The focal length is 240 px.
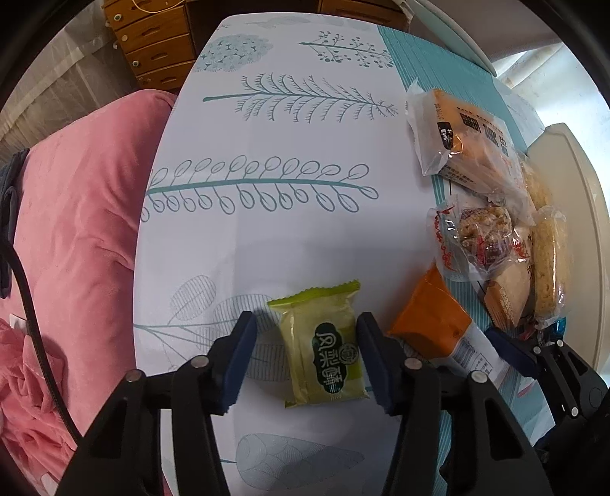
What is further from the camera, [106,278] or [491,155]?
[106,278]

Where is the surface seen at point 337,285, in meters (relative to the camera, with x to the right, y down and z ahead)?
(0.020, 0.015, 0.135)

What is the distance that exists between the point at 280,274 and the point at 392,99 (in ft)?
0.60

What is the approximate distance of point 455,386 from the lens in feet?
0.21

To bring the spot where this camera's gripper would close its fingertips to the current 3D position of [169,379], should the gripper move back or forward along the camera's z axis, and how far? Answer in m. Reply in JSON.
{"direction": "back", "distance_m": 0.061}

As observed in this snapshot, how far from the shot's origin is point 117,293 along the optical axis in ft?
0.85

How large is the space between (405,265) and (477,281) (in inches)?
2.84

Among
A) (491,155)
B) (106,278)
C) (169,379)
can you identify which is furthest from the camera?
(106,278)

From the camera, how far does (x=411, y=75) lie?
0.18 metres

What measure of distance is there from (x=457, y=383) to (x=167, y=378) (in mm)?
111

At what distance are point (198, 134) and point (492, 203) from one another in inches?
9.40

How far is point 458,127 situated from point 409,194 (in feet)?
0.21

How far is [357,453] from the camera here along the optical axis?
117 mm

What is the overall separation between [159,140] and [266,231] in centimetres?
34.6

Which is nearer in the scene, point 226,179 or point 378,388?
point 378,388

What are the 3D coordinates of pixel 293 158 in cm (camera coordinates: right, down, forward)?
(-0.7, -6.6, 14.5)

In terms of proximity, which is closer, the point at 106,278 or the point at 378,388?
the point at 378,388

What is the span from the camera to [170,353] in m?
0.12

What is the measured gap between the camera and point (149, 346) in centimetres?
11.7

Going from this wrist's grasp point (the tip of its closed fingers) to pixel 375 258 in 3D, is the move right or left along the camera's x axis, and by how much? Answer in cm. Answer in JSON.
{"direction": "right", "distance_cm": 4.4}

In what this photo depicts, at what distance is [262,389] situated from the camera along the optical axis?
0.396 feet

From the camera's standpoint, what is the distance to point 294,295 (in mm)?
125

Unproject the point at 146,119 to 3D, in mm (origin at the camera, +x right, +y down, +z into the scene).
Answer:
(-269, -239, 283)

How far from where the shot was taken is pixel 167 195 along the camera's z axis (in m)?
0.13

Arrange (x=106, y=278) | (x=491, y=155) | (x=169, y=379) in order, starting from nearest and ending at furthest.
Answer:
1. (x=169, y=379)
2. (x=491, y=155)
3. (x=106, y=278)

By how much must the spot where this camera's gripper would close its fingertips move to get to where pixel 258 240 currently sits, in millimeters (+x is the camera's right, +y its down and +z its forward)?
(-26, -46, 4)

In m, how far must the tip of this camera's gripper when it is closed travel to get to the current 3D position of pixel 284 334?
0.02
